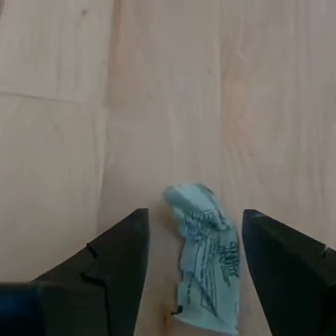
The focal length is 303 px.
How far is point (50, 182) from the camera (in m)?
0.102
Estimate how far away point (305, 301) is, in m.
0.067
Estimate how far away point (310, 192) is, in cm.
12.5
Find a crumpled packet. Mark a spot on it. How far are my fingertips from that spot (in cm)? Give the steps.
Where the fingertips would meet: pixel (194, 221), depth ≈ 10.9 cm
Crumpled packet: pixel (205, 257), depth ≈ 10.2 cm
Ahead = object depth - fingertip depth = 10.2 - 10.9 = -0.7 cm
Right of the fingertips ≈ 0.3 cm
Down from the fingertips ≈ 1.1 cm
Distance = sqrt(ahead^2 + right^2 + down^2) = sqrt((-0.7)^2 + 0.3^2 + 1.1^2) = 1.3 cm
